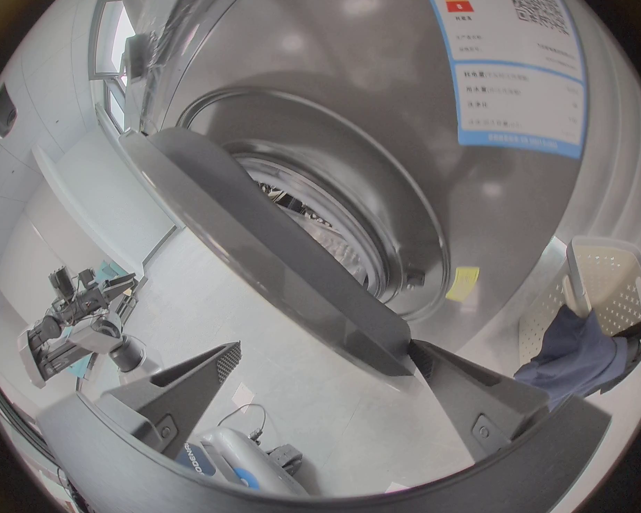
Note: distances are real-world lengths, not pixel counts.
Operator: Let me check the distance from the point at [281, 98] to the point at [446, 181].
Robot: 10.9 cm
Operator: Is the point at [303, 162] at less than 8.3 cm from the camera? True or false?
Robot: false
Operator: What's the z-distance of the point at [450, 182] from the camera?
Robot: 8.1 cm
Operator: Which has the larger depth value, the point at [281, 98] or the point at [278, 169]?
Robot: the point at [278, 169]
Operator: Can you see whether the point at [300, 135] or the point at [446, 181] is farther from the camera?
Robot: the point at [300, 135]
